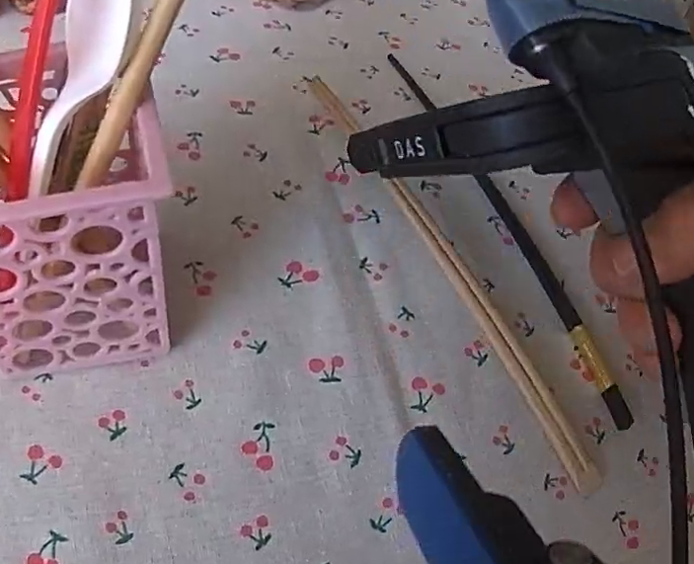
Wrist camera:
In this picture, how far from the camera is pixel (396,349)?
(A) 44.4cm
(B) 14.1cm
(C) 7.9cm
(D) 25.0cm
D
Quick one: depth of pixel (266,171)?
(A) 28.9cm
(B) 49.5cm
A
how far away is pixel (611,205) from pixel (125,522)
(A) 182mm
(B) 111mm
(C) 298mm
A
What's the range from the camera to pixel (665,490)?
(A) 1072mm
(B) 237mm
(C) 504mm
B
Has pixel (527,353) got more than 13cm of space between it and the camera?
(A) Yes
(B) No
A
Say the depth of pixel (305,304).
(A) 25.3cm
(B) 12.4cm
A
